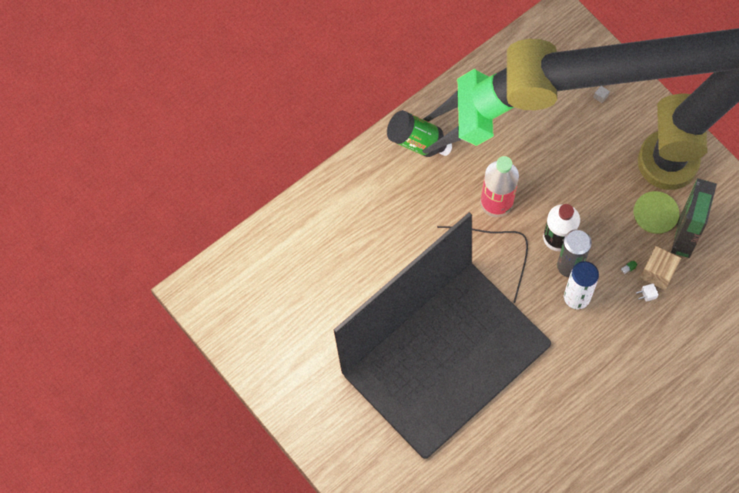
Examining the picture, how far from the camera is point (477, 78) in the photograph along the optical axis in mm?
3286

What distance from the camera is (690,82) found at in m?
4.556

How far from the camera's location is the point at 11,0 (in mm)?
4632

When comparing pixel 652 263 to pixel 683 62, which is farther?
pixel 652 263

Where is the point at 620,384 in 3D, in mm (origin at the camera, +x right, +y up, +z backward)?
(490, -269, -3285)

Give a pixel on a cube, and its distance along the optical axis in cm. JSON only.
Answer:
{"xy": [660, 267], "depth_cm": 331.9}

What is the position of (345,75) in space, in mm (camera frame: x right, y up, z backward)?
(-66, 465, -4555)

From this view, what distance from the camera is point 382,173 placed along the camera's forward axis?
11.322 feet

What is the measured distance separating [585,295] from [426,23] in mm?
1548

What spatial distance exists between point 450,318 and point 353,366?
216 mm

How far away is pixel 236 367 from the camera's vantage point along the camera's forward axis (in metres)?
3.290

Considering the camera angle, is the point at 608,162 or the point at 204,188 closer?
the point at 608,162

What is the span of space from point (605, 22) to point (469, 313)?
1566 mm

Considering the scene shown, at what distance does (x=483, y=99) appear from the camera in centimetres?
322.7

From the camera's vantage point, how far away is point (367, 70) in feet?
14.962

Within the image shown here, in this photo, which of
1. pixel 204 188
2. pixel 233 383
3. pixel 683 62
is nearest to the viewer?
pixel 683 62

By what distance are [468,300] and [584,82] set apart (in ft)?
1.659

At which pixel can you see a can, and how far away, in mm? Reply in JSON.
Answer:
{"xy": [581, 285], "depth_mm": 3222}

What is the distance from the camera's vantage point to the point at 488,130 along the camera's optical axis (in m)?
3.249
